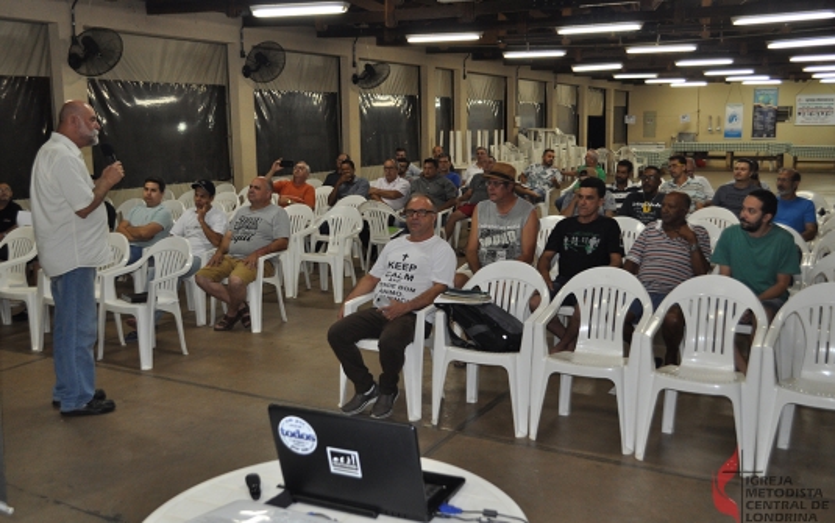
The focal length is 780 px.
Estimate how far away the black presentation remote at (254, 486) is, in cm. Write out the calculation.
Opposite edges: (250, 473), (258, 499)
Actual size ~ 7.1 cm
Size in pixels = sqrt((258 - 250)**2 + (499 - 473)**2) = 27 px
Distance from the camera = focal length * actual size / size in pixels = 780 * 7.1 / 27 = 205.1 cm
